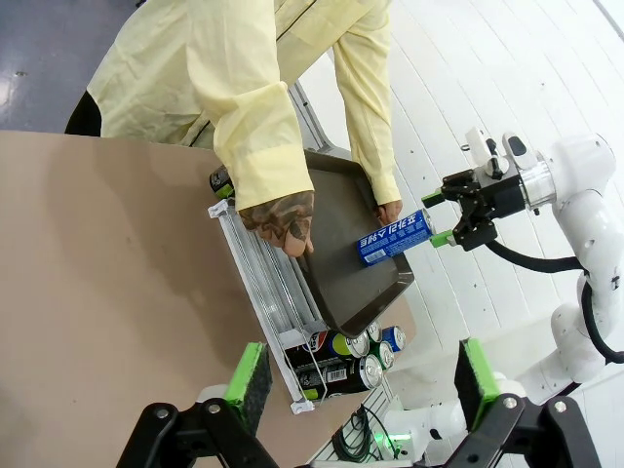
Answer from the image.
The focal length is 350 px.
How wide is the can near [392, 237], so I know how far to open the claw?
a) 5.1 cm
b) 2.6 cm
a

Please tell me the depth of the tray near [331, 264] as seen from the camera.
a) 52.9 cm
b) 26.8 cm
a

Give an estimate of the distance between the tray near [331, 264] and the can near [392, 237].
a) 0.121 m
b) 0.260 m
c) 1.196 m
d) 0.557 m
a

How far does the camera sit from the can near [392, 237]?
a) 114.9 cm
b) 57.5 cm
b

